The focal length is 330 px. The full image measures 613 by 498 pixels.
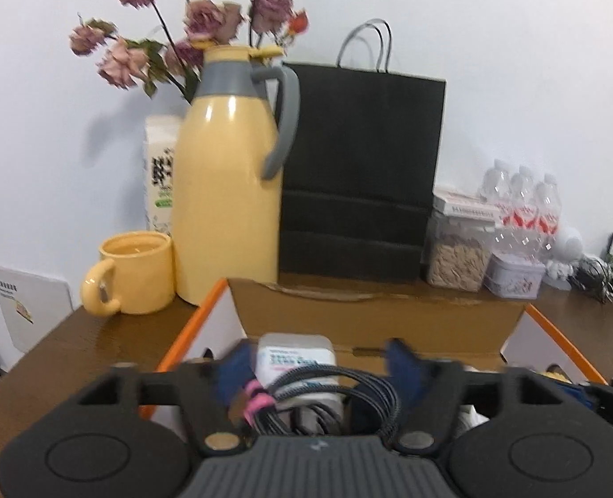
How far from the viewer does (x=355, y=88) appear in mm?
451

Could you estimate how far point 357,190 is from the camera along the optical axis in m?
0.491

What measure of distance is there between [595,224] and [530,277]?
13.10 inches

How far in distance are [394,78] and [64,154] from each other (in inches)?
28.58

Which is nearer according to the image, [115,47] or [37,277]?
[115,47]

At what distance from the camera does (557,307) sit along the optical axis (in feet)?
1.515

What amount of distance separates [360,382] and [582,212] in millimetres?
721

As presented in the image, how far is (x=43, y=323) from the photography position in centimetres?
75.8

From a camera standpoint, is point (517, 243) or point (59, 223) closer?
point (517, 243)

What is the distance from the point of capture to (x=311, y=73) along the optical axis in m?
0.453

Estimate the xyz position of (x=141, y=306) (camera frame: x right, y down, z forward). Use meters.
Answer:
(-0.199, 0.067, 0.360)

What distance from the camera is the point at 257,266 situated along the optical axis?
0.401 meters

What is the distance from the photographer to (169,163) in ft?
1.416

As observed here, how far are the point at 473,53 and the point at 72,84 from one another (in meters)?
0.862

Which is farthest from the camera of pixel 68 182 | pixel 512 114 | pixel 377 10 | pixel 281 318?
pixel 68 182

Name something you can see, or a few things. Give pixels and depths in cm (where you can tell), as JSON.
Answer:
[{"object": "orange-rimmed cardboard box", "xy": [367, 318], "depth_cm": 32.0}, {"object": "black braided cable coil", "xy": [347, 390]}, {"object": "black paper bag", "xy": [363, 171], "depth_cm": 48.2}, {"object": "yellow thermos jug", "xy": [230, 180], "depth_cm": 35.1}, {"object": "white packet", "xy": [296, 355], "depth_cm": 24.9}, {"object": "yellow mug", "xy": [132, 273], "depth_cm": 34.4}]

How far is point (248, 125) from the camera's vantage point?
0.346m

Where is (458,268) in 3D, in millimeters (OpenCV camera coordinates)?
(244, 30, 494)
